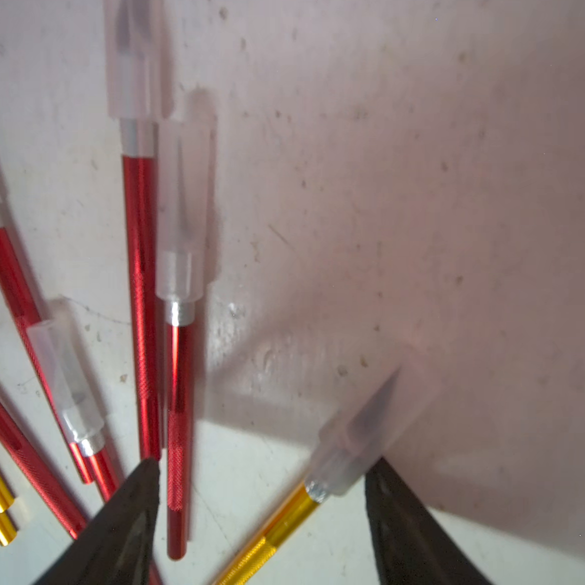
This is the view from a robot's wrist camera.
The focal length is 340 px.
What's the spacing between the jaw tips and the lone yellow knife @ <283, 520>?
Answer:
The gap between the jaw tips and the lone yellow knife @ <283, 520> is about 2.7 cm.
